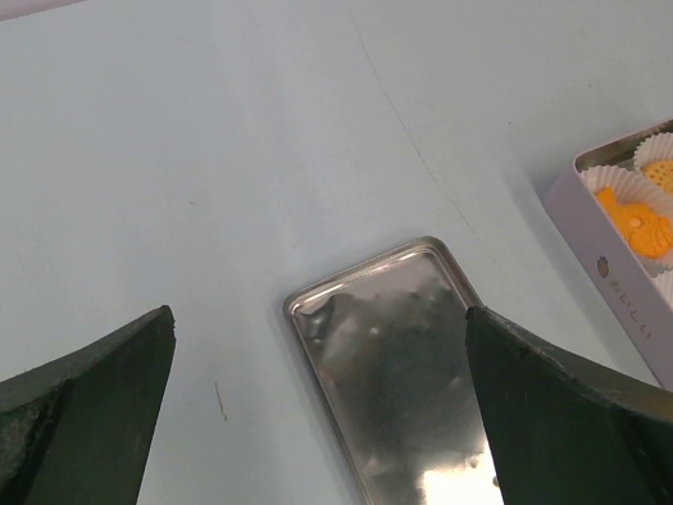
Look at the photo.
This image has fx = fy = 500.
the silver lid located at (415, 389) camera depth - 31.5 centimeters
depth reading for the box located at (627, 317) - 32.3 centimeters
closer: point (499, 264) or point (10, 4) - point (499, 264)
